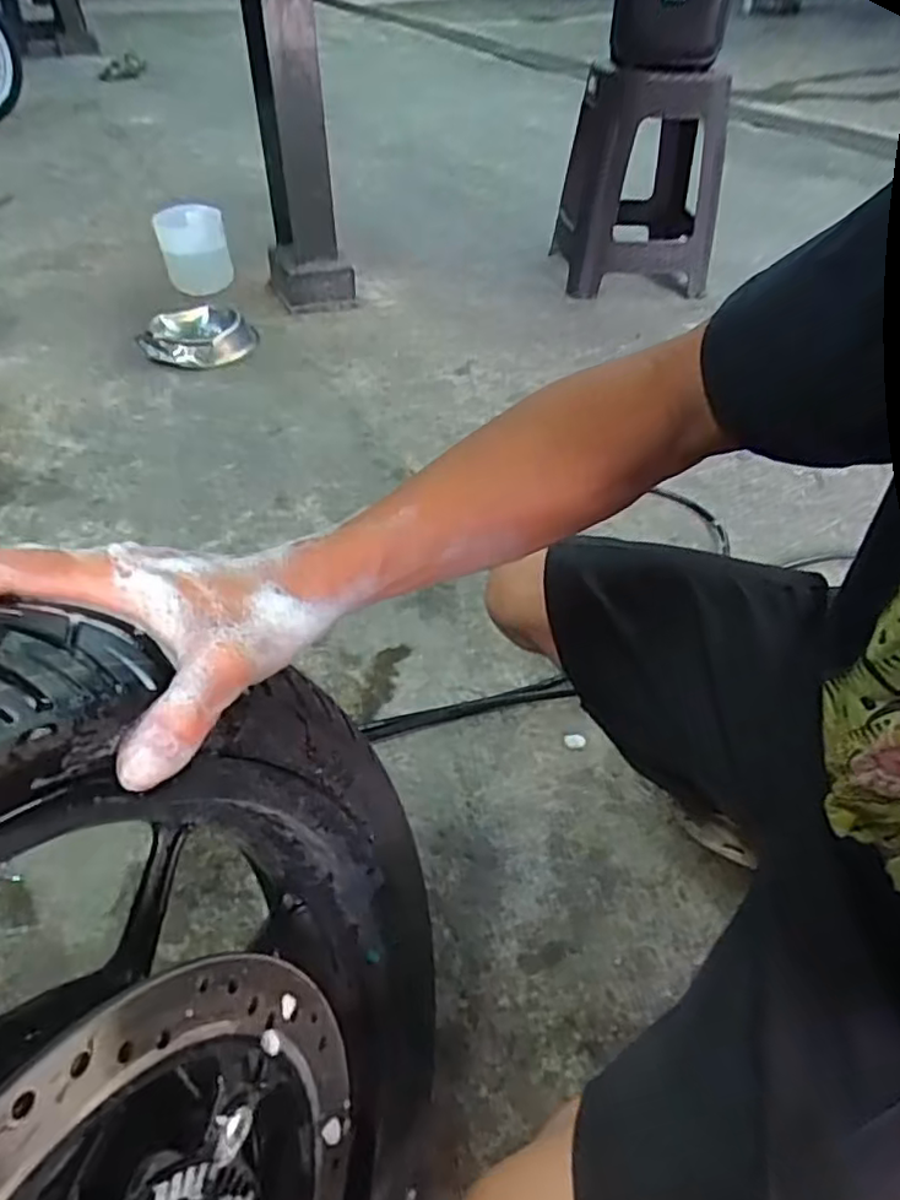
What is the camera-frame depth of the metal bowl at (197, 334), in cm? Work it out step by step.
Opposite edges: (141, 351), (253, 328)
True span across the line of sight ≈ 23.6 cm
Span in the image = √((253 - 141)² + (351 - 328)²) = 114 px
Focal length ≈ 720 px
Distance = focal length × true span / span in the image = 720 × 23.6 / 114 = 149.1 cm
